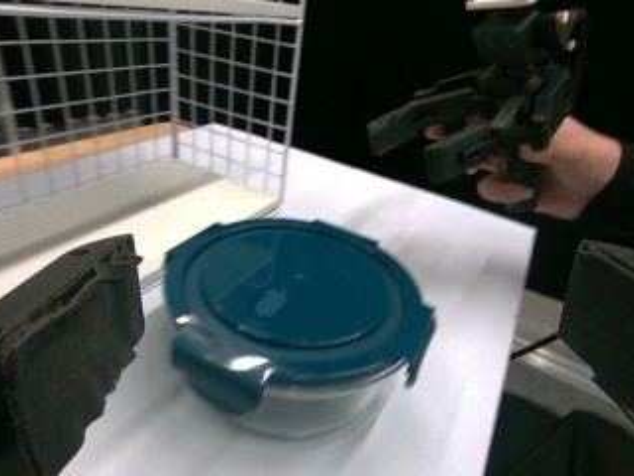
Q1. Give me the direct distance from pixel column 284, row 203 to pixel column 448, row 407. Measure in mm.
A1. Estimated: 286 mm.

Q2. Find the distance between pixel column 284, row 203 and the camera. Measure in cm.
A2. Roughly 48.6 cm from the viewpoint.

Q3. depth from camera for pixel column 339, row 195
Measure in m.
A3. Roughly 0.525 m from the viewpoint.

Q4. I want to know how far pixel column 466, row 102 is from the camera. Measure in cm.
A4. 32.2 cm or so.

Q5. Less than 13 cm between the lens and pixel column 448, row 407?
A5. No

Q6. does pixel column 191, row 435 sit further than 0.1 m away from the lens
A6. Yes

